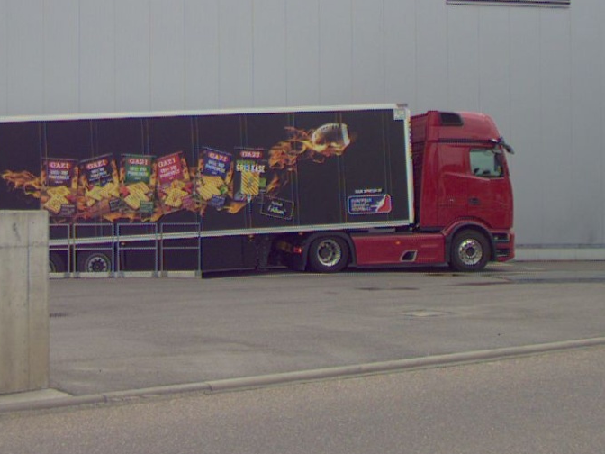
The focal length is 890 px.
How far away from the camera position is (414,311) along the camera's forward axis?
1256 centimetres

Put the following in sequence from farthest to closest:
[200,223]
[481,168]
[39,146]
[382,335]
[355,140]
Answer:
[481,168], [355,140], [200,223], [39,146], [382,335]

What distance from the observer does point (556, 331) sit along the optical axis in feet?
35.8

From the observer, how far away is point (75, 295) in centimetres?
1397

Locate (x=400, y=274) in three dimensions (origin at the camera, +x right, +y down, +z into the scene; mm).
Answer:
(1972, 948, 20036)

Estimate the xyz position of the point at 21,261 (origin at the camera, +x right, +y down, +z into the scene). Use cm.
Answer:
(-218, 27, 669)

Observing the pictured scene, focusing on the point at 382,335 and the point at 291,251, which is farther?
the point at 291,251

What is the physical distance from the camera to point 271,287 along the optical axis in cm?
1623

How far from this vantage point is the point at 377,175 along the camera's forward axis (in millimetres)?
22638

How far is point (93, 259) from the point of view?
20.1 meters

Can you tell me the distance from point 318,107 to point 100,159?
5.49 meters

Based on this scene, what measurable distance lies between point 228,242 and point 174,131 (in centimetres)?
287

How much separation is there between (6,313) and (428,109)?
17.7m

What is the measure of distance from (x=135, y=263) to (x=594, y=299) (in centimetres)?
891

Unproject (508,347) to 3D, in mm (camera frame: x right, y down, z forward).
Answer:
(2023, 1173, 9926)

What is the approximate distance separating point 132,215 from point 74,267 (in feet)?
7.47

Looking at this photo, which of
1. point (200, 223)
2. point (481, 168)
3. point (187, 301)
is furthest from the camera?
point (481, 168)

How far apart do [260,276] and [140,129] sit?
4.60 meters

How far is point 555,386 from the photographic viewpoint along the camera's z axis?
8.01 meters

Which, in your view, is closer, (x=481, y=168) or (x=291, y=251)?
(x=291, y=251)

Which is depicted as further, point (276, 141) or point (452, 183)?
point (452, 183)

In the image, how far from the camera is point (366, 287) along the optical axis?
16.4 metres

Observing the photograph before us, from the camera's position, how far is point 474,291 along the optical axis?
1598 centimetres
